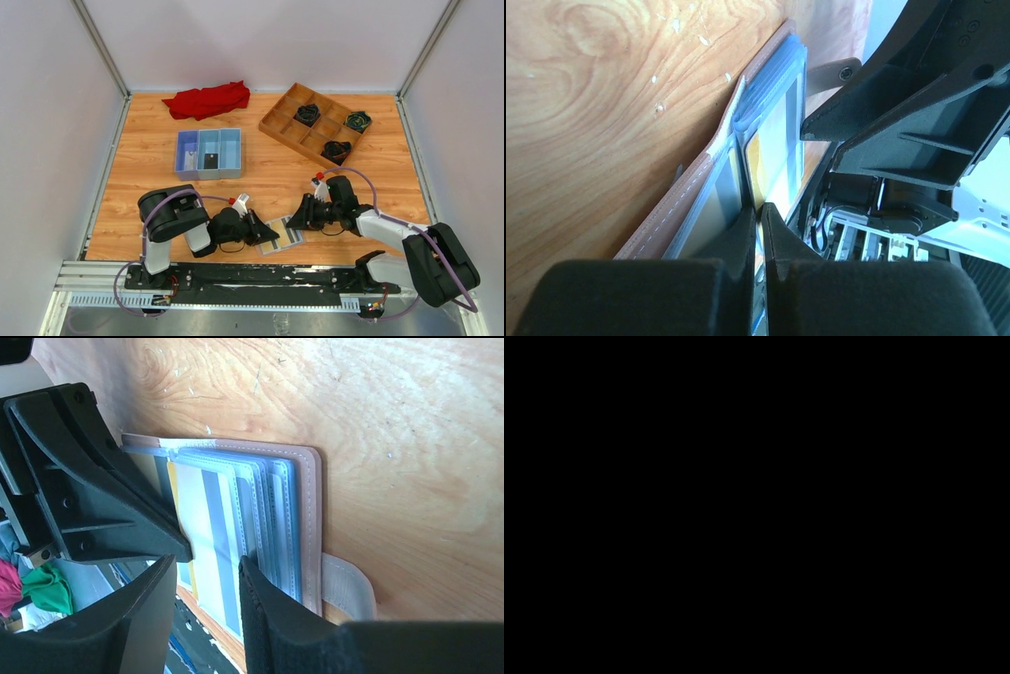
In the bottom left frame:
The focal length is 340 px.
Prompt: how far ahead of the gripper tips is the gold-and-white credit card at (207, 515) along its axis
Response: 26 mm

